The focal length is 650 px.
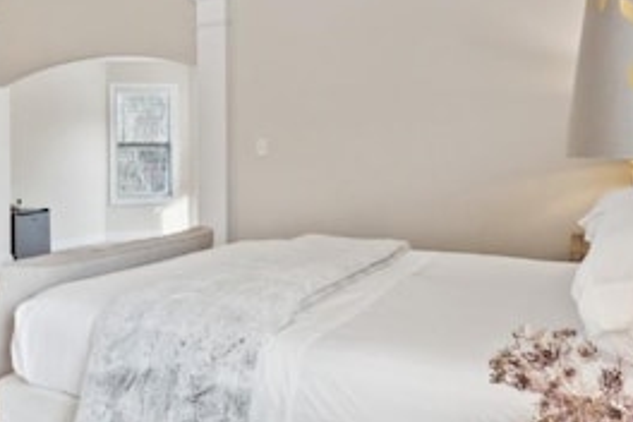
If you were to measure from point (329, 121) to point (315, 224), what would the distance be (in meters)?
0.70

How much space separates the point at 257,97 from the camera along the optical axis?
4549 millimetres

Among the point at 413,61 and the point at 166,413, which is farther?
the point at 413,61

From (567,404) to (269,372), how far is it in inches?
42.4

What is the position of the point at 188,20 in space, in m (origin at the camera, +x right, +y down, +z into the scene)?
(-0.98, -1.44, 4.69)

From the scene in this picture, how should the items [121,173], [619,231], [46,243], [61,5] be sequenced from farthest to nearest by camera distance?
[121,173] > [46,243] > [61,5] > [619,231]

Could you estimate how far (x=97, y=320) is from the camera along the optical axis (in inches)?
83.3

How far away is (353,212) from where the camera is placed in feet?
14.3

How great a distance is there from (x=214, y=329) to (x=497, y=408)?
0.80 m

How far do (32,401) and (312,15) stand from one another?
10.2 feet

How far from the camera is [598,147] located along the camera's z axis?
95cm

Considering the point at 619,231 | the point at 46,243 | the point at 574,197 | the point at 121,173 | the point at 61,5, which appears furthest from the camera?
the point at 121,173

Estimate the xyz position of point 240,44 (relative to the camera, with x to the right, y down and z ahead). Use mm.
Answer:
(-564, -1206, 4559)

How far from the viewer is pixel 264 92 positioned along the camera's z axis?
453cm

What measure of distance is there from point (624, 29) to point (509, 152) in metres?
3.18

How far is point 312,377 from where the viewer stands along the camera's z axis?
5.87 ft

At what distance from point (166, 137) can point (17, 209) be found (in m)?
2.33

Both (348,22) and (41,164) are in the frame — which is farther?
(41,164)

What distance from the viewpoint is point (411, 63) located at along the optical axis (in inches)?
165

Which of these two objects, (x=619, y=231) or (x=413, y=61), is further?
(x=413, y=61)

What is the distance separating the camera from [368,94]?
4.29 metres

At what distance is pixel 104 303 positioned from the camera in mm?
2175

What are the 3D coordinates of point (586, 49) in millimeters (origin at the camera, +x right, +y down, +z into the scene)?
(374, -236, 998)
